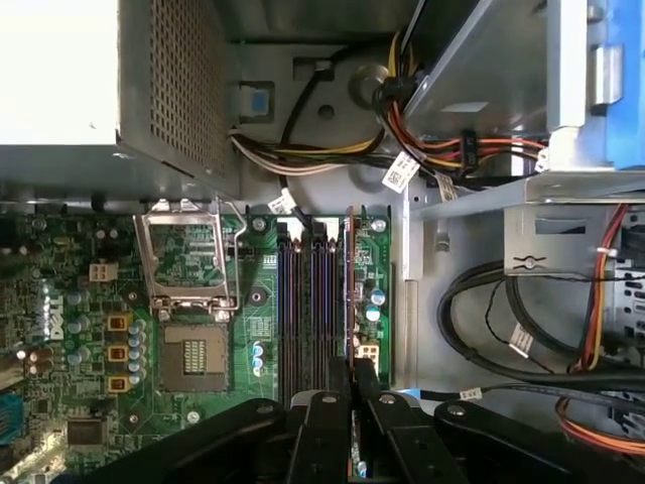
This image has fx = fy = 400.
Given the processor socket at <186, 301> and pixel <46, 158>, return the one closer to the camera. Tell me briefly. That's pixel <46, 158>.
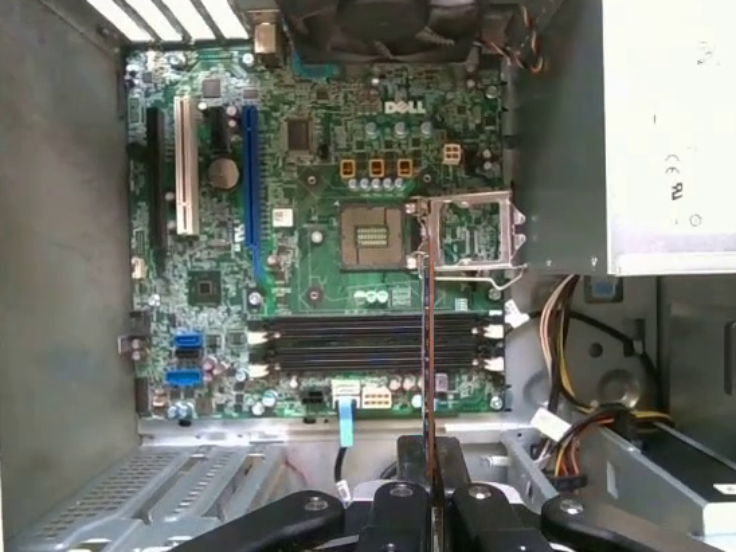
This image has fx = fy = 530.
Given pixel <598, 86> and pixel <90, 333>, return the one closer to the camera. Tell me briefly. That's pixel <598, 86>.
